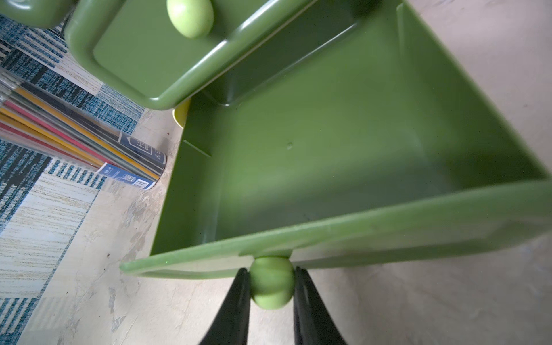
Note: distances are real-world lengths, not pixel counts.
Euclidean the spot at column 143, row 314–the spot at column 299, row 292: 22.2 cm
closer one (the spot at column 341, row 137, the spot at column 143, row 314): The spot at column 341, row 137
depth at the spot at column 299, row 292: 8.0 cm
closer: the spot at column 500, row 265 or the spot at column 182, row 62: The spot at column 500, row 265
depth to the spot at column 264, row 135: 18.0 cm
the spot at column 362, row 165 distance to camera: 11.9 cm
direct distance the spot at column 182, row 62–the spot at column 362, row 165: 14.3 cm
